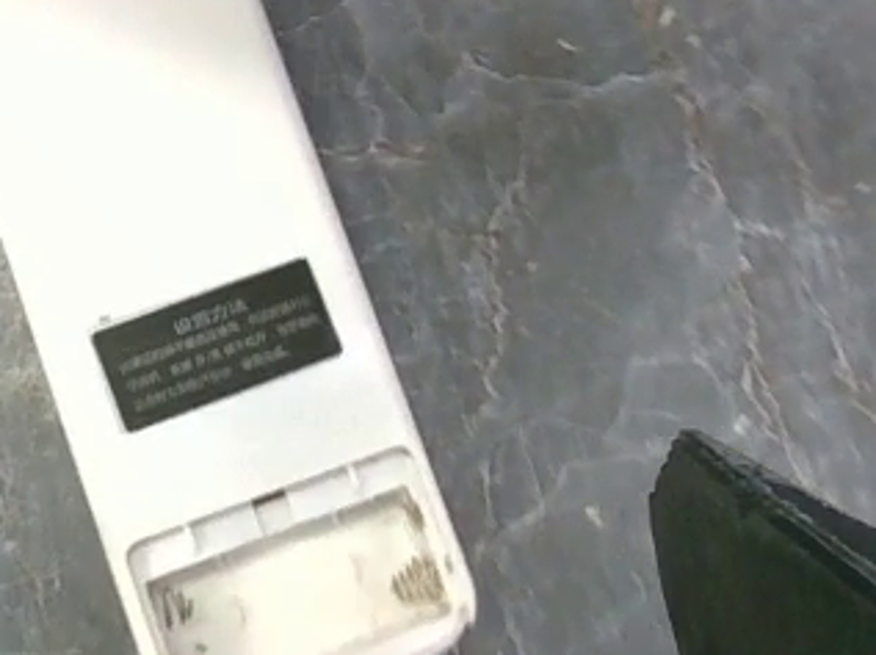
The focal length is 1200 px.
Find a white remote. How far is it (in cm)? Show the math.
Location: (216, 357)
Opposite edges: (44, 372), (356, 268)
Size in the image = √((356 - 44)² + (372 - 268)²) = 329 px
Real size ≈ 5.3 cm
Depth = focal length · real size / size in the image = 1200 · 5.3 / 329 = 19.3 cm
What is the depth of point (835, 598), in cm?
9.6
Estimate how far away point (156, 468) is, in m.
0.187
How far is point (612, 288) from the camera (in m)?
0.222
